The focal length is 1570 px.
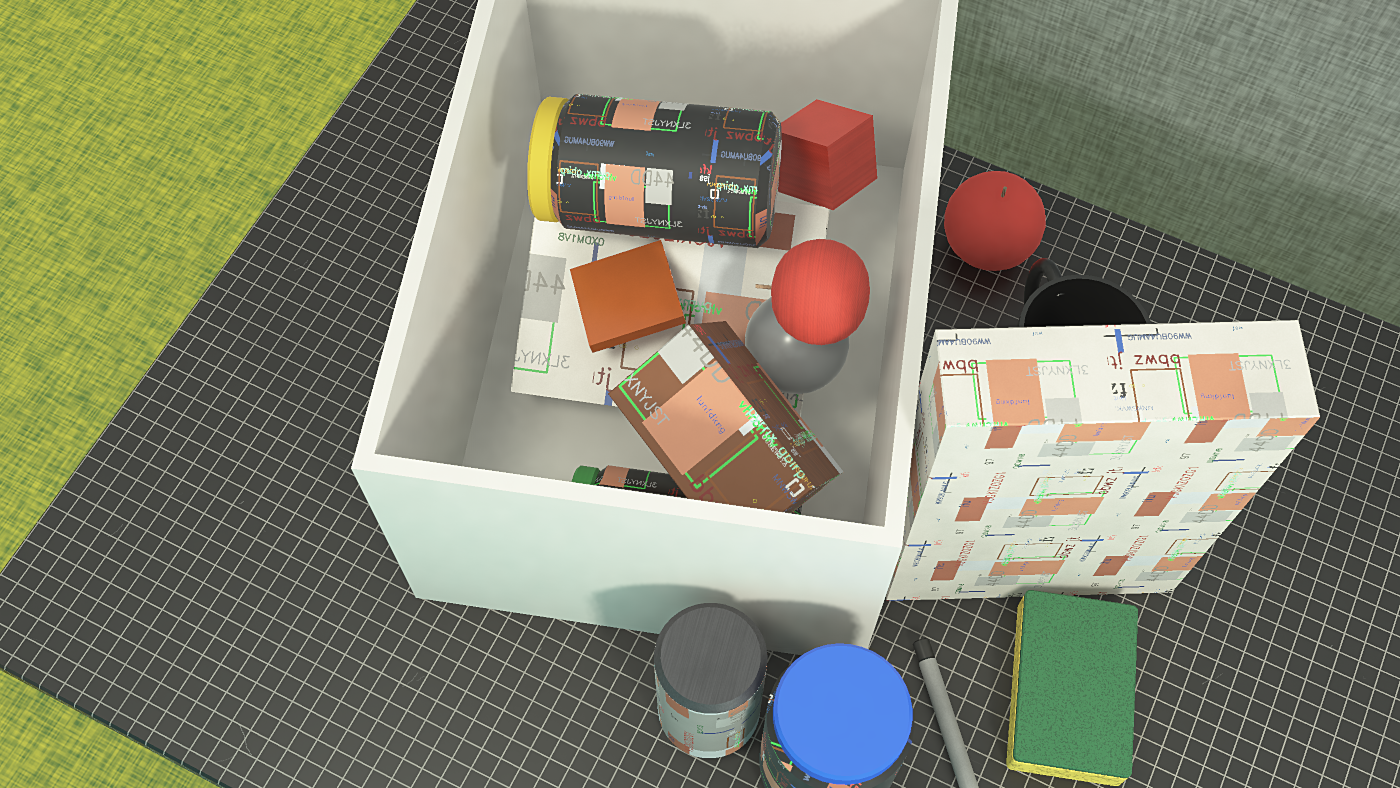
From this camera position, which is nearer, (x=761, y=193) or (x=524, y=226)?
(x=761, y=193)

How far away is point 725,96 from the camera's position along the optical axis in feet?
3.78

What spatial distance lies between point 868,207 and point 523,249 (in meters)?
0.26

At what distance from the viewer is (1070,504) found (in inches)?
35.51

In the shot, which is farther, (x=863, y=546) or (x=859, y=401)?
(x=859, y=401)

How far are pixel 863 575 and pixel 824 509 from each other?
0.646 feet

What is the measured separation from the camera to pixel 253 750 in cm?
100.6

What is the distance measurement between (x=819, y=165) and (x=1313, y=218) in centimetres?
63.3

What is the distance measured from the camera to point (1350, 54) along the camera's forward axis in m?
1.25

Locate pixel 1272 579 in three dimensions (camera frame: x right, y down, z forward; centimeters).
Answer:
(38.6, 12.5, 105.8)

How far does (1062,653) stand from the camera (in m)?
1.00

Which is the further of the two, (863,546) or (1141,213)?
(1141,213)

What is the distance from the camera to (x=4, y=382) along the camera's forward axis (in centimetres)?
188.1

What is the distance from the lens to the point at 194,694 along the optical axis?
1.02m

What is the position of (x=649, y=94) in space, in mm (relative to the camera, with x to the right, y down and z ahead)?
(-37, -222, 1163)

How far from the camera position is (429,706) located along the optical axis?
1.02 meters

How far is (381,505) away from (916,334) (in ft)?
1.05
